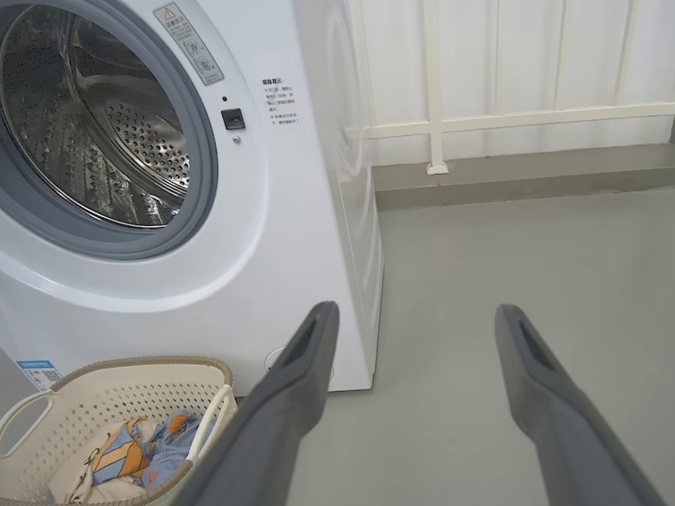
The estimated depth of the surface at (375, 64) from the camera is 116.4 cm.
The white railing at (431, 66) appears at a camera distance of 109.8 cm.
Looking through the camera, the surface at (475, 26) is about 106.0 cm away.
